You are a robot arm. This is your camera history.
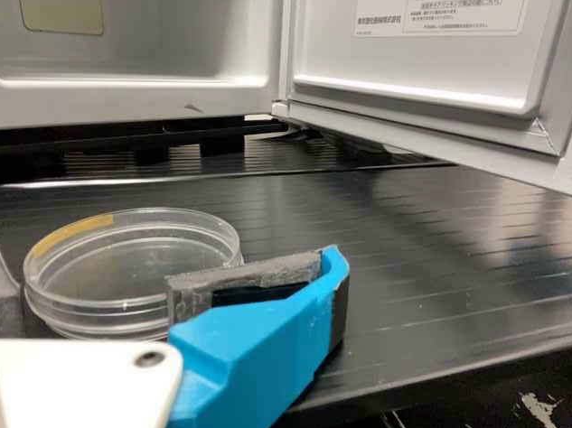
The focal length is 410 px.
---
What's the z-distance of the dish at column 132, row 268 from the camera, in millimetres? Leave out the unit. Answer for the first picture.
205
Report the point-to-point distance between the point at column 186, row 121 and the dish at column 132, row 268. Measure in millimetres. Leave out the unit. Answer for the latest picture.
283
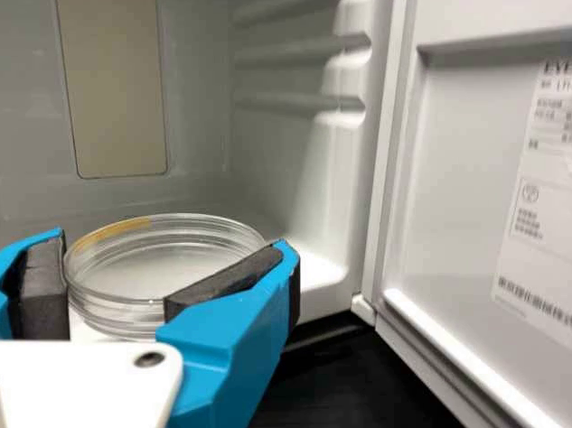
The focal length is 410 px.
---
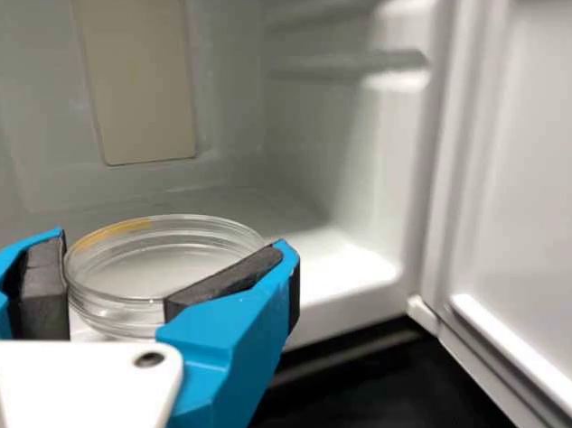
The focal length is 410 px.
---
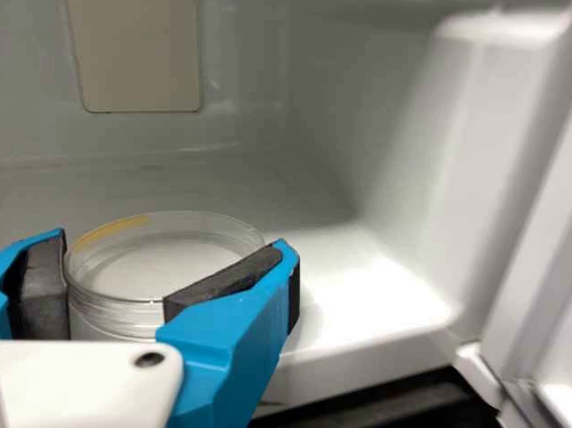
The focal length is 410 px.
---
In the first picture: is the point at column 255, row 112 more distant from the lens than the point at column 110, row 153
Yes
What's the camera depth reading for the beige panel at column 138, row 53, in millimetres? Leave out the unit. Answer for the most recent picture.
373
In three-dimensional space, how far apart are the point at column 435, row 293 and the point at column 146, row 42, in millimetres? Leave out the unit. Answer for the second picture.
427
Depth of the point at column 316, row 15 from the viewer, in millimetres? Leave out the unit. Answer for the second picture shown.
359
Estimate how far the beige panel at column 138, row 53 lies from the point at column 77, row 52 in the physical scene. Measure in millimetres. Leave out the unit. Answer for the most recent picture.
50
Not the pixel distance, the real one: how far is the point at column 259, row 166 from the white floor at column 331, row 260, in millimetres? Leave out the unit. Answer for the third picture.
245
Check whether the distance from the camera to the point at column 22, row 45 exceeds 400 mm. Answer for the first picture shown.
Yes
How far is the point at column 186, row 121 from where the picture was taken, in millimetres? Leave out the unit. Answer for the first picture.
454
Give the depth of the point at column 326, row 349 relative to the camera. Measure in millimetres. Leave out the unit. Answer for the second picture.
390
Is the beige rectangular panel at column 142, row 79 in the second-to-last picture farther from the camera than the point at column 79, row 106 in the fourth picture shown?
Yes
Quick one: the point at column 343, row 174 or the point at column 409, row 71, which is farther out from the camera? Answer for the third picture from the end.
point at column 343, row 174
